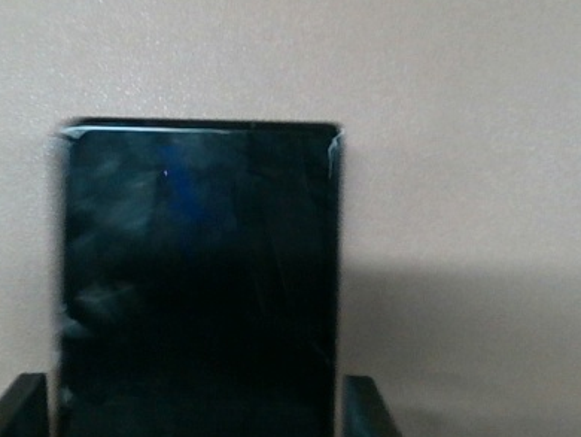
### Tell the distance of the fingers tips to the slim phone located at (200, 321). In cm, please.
3.4 cm

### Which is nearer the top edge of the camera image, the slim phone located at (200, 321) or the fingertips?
the slim phone located at (200, 321)

